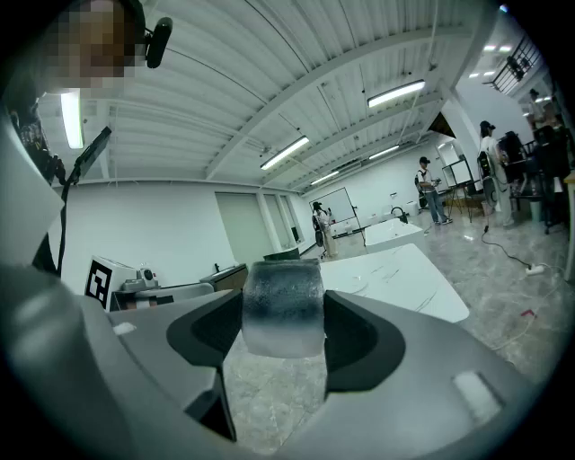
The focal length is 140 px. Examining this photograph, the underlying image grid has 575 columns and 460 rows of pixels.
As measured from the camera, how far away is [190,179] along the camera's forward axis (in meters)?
2.37

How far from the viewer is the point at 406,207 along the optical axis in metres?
3.87

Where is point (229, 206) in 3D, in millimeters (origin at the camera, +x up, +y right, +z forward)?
(513, -1452, 3404)

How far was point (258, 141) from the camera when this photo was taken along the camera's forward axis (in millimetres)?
2221

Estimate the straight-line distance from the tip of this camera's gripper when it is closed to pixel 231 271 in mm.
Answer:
2467

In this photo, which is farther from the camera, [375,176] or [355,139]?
[375,176]

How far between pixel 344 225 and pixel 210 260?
4.79m

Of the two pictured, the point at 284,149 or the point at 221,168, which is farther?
the point at 221,168

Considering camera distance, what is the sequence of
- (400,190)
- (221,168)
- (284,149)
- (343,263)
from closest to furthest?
(343,263)
(284,149)
(221,168)
(400,190)

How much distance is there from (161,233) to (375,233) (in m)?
4.04

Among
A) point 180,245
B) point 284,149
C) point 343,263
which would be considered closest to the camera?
point 343,263

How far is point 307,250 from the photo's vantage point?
197.38 inches

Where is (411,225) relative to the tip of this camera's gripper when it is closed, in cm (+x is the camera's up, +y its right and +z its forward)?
(6.2, 189.3, 149.3)

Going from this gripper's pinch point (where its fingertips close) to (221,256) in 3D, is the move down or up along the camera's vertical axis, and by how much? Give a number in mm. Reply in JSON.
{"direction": "down", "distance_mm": 600}

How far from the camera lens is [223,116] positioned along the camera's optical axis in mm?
1544

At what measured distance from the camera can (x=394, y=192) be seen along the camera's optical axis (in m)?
4.01

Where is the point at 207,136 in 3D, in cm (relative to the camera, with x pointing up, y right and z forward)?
(144.1, -123.4, 177.8)

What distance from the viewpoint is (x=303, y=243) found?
16.308 ft

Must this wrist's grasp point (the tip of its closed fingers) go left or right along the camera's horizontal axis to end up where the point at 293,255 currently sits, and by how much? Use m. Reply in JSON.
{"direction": "right", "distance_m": 0.232}

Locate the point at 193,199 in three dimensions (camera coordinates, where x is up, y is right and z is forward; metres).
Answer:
(0.548, -1.938, 2.549)

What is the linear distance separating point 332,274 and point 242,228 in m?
3.09

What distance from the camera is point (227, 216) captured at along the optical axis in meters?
3.27

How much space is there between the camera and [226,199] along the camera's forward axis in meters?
3.40

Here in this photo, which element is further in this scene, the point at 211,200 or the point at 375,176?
the point at 375,176

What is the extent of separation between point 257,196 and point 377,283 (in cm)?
419.8

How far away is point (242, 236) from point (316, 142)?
10.103 ft

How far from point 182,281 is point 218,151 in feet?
8.09
